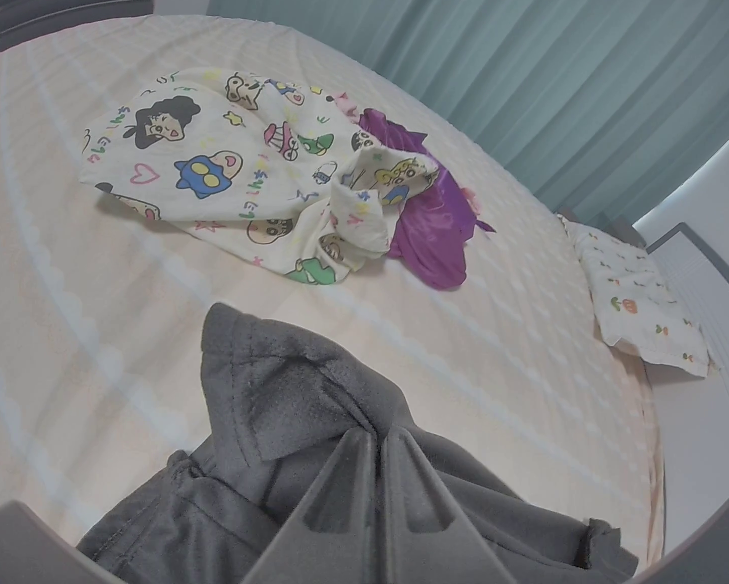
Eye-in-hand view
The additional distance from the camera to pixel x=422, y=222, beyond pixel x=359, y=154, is ten centimetres.
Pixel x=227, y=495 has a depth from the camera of ten centimetres.
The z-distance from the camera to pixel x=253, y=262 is twenty centimetres.
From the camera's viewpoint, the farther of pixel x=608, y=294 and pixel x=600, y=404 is pixel x=608, y=294.
